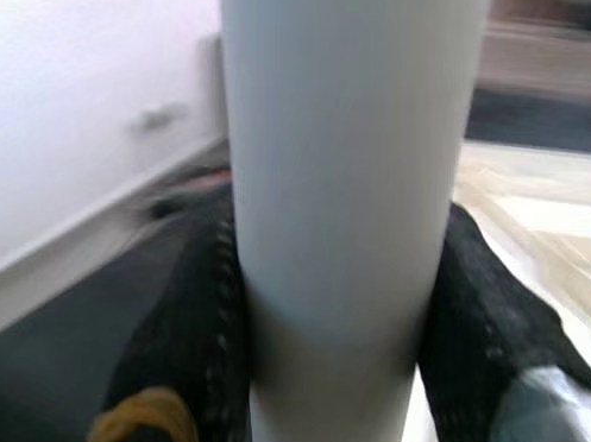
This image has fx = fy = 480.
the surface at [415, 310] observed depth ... 0.07m.
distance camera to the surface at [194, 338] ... 0.06m.
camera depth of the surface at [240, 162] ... 0.06m.
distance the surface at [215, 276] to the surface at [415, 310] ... 0.03m.
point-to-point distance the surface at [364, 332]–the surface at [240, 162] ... 0.03m.
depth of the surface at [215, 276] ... 0.07m.
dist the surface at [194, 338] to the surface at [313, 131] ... 0.03m.
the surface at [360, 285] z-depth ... 0.06m.
